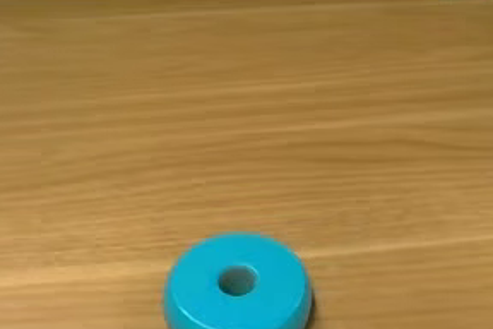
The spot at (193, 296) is 2.0 centimeters above the tabletop.
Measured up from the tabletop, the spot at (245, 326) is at 2.0 centimeters.
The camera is 22.6 centimeters above the tabletop.
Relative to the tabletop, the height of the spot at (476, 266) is 0.0 centimeters.
